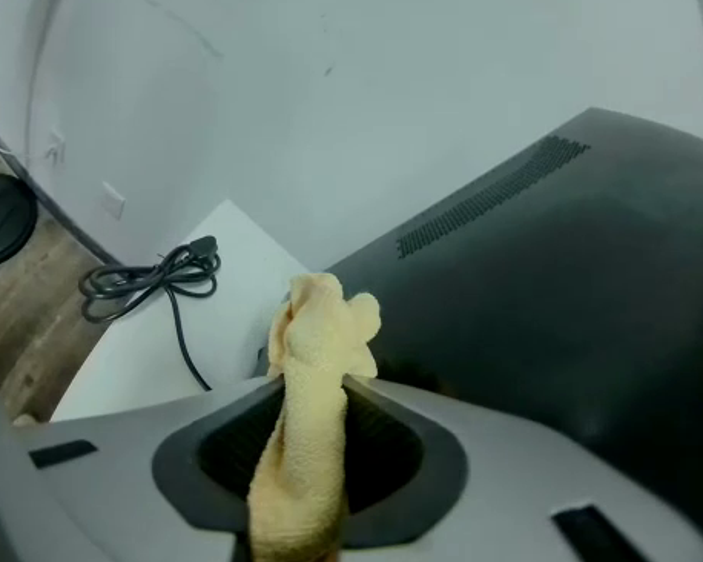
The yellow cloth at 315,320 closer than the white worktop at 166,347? Yes.
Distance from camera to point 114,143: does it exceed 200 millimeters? Yes.
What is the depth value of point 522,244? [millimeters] 138 millimeters.
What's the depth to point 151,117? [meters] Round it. 0.31 meters.
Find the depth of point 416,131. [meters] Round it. 0.37 meters.
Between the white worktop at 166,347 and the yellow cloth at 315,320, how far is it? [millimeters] 202 millimeters.
